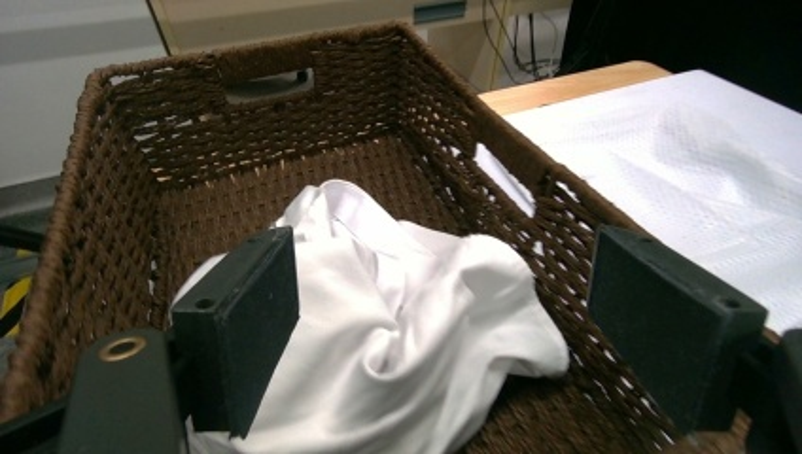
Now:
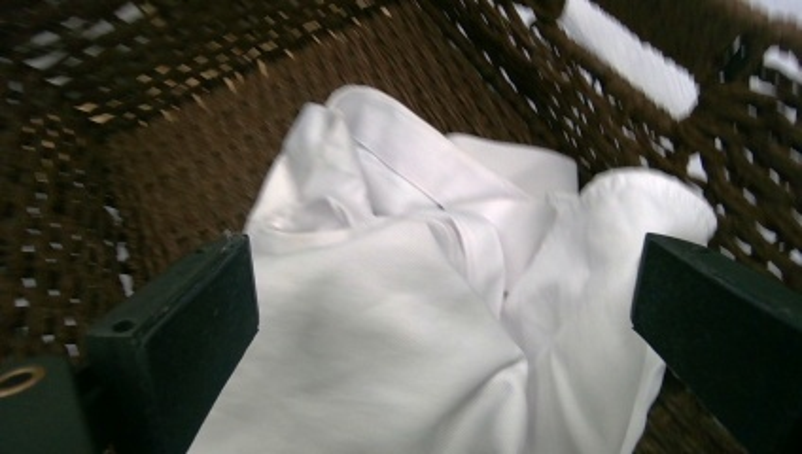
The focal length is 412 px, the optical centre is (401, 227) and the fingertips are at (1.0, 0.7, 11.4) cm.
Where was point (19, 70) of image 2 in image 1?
[129, 140]
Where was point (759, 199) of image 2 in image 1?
[566, 268]
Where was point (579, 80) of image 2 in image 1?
[482, 193]
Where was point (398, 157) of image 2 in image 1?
[359, 227]
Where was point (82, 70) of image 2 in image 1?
[164, 146]
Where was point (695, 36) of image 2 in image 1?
[527, 170]
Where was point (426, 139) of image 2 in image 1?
[380, 218]
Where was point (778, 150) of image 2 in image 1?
[569, 237]
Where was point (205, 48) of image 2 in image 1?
[248, 145]
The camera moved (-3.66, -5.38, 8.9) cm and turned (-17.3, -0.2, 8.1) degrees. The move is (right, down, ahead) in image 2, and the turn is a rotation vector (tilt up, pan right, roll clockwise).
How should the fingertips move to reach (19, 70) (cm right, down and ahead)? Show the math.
Match in image 1: (129, 140)
Lens distortion: small
Corrected for the turn = (129, 140) rotated by (17.3, 0.2, -8.1) degrees = (83, 43)
Disparity in x = 83 − 19 = 64 px
Pixels from centre = 83 − 401 = -318 px
Depth = (focal length × move right − pixels from centre × move ahead) ÷ disparity = (412 × (-3.66) − (-318) × 8.9) ÷ 64 = (-1507.92 − (-2830.2)) ÷ 64 = 1322.28 ÷ 64 = 20.7 cm
Right of the camera = (x − centre x) × depth ÷ focal length = (19 − 401) × 20.7 ÷ 412 = -19.2 cm
Down from the camera = (y − centre y) × depth ÷ focal length = (70 − 227) × 20.7 ÷ 412 = -7.9 cm
From the fingertips = (right, down, depth) − fingertips = (-19.2, -7.9, 20.7) − (1.0, 0.7, 11.4) = (-20.2, -8.6, 9.3) cm
Would closing now pinch that exact spot? no
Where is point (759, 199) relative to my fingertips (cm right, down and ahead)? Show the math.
Match in image 1: (566, 268)
Lens distortion: small
Corrected for the turn = (566, 268) rotated by (17.3, 0.2, -8.1) degrees = (567, 118)
Disparity in x = 567 − 759 = -192 px
Pixels from centre = 567 − 401 = 166 px
Depth = (focal length × move right − pixels from centre × move ahead) ÷ disparity = (412 × (-3.66) − 166 × 8.9) ÷ (-192) = (-1507.92 − 1477.4) ÷ (-192) = -2985.32 ÷ (-192) = 15.5 cm
Right of the camera = (x − centre x) × depth ÷ focal length = (759 − 401) × 15.5 ÷ 412 = 13.5 cm
Down from the camera = (y − centre y) × depth ÷ focal length = (199 − 227) × 15.5 ÷ 412 = -1.1 cm
From the fingertips = (right, down, depth) − fingertips = (13.5, -1.1, 15.5) − (1.0, 0.7, 11.4) = (12.5, -1.8, 4.1) cm
Would closing now pinch that exact spot? no
